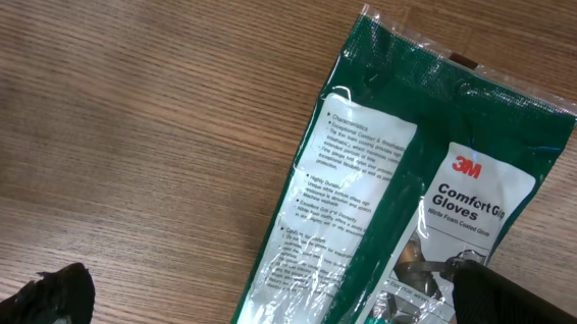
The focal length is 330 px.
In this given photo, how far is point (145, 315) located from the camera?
0.684ft

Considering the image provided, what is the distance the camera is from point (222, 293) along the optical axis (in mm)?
207

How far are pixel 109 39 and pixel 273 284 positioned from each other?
0.162m

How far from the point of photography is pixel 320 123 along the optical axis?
0.179 meters

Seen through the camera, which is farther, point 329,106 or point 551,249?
point 551,249

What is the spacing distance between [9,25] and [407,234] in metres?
0.242

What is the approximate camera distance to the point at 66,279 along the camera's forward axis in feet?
0.237

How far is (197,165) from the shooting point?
0.620 feet

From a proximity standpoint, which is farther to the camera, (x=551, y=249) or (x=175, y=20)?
(x=551, y=249)

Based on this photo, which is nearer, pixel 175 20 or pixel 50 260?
pixel 175 20

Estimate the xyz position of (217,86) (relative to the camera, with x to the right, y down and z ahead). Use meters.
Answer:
(-0.039, -0.041, 0.180)

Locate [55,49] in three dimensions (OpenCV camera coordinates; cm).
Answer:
(-12.5, -6.0, 17.3)

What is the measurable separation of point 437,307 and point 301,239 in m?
0.091

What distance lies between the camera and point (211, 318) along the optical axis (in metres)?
0.210

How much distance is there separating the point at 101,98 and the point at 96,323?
0.135 meters

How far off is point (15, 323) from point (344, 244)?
0.507 ft

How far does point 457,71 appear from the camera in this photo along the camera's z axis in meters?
0.179

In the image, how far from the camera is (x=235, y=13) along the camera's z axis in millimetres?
173

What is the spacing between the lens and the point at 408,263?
190 mm

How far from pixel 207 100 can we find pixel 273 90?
1.45 inches

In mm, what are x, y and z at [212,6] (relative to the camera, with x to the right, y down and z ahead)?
(-40, -81, 172)
